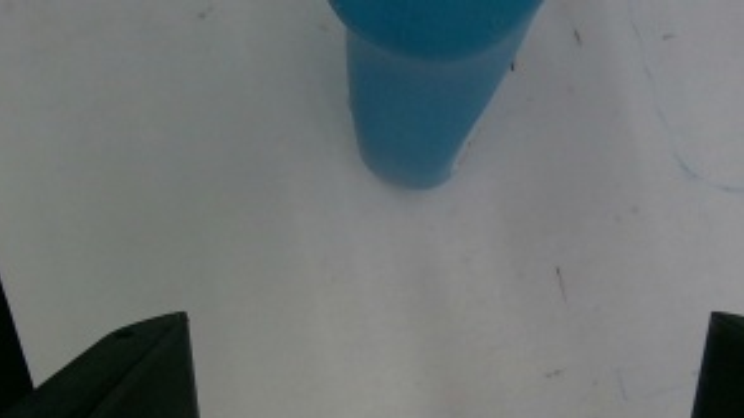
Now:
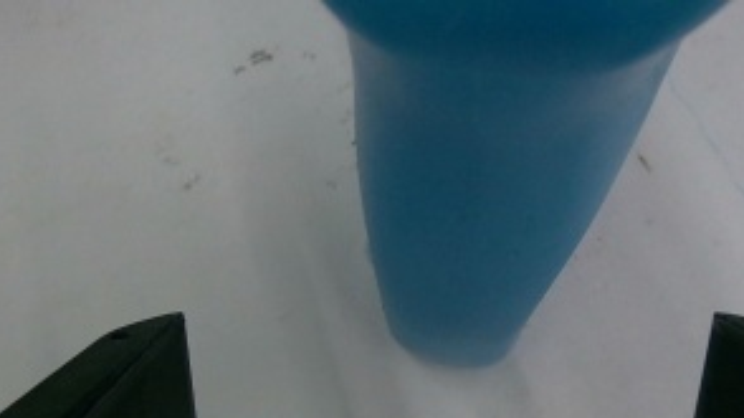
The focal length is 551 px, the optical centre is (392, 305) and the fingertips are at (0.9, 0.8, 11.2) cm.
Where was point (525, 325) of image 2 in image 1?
[455, 163]
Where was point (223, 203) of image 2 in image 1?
[231, 35]
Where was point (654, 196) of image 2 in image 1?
[579, 67]
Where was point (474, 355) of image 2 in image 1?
[421, 181]
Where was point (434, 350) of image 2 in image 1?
[393, 173]
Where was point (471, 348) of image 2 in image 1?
[421, 174]
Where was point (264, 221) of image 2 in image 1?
[266, 55]
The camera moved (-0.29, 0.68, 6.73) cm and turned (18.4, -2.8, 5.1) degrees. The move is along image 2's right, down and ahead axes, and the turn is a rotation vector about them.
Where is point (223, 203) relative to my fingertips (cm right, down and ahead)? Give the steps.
Match in image 1: (231, 35)
Lens distortion: small
With the camera's turn undone = (231, 35) rotated by (-18.4, 2.8, -5.1) degrees = (260, 244)
Disparity in y = 244 - 203 = 41 px
Pixels from centre = 244 - 305 = -61 px
Depth = (focal length · move down - pixels from centre · move ahead) / disparity = (551 · 0.68 - (-61) · 6.73) / 41 = (374.68 - (-410.53)) / 41 = 785.21 / 41 = 19.2 cm
Right of the camera = (x - centre x) · depth / focal length = (223 - 392) · 19.2 / 551 = -5.9 cm
Down from the camera = (y - centre y) · depth / focal length = (203 - 305) · 19.2 / 551 = -3.6 cm
Offset = (right, down, depth) - fingertips = (-5.9, -3.6, 19.2) - (0.9, 0.8, 11.2) = (-6.8, -4.4, 8.0) cm
Between the fingers? no
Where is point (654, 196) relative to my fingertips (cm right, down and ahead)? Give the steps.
Match in image 1: (579, 67)
Lens distortion: small
With the camera's turn undone = (579, 67) rotated by (-18.4, 2.8, -5.1) degrees = (580, 240)
Disparity in x = 580 - 654 = -74 px
Pixels from centre = 580 - 392 = 188 px
Depth = (focal length · move right - pixels from centre · move ahead) / disparity = (551 · (-0.29) - 188 · 6.73) / (-74) = (-159.79 - 1265.24) / (-74) = -1425.03 / (-74) = 19.3 cm
Right of the camera = (x - centre x) · depth / focal length = (654 - 392) · 19.3 / 551 = 9.2 cm
Down from the camera = (y - centre y) · depth / focal length = (196 - 305) · 19.3 / 551 = -3.8 cm
Offset = (right, down, depth) - fingertips = (9.2, -3.8, 19.3) - (0.9, 0.8, 11.2) = (8.3, -4.6, 8.1) cm
Between the fingers? no
